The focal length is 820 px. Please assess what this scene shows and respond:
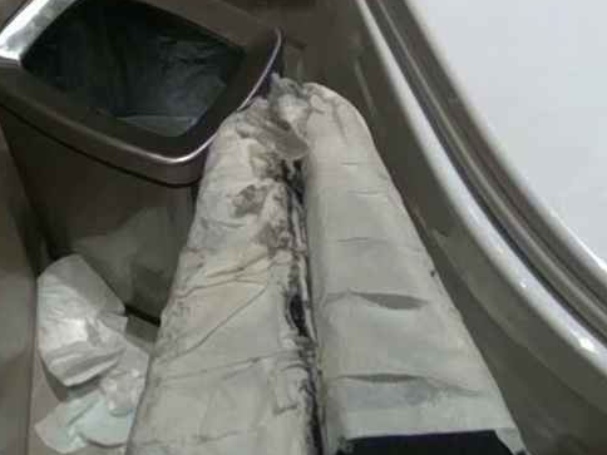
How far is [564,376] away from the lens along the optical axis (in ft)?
1.511

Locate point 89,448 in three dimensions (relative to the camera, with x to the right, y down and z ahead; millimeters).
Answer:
(-220, 225, 837)

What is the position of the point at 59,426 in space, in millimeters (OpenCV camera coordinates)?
(-252, 205, 837)

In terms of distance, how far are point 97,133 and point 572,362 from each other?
38.9 centimetres

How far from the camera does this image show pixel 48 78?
74.5 cm

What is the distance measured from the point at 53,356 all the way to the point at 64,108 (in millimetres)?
314

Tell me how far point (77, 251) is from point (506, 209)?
55.2cm

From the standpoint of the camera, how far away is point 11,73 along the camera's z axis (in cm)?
66.9

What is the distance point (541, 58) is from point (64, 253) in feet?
1.961

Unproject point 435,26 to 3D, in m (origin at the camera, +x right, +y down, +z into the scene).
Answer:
(0.077, -0.119, 0.491)

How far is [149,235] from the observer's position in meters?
0.747

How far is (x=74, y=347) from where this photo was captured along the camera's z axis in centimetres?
85.2

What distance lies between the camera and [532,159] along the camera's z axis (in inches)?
17.54

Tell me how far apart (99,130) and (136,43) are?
0.539ft

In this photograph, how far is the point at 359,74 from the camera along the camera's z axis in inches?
22.46

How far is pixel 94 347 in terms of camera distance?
2.793ft

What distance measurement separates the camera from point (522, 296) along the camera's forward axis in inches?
17.64

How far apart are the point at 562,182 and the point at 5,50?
1.565 feet
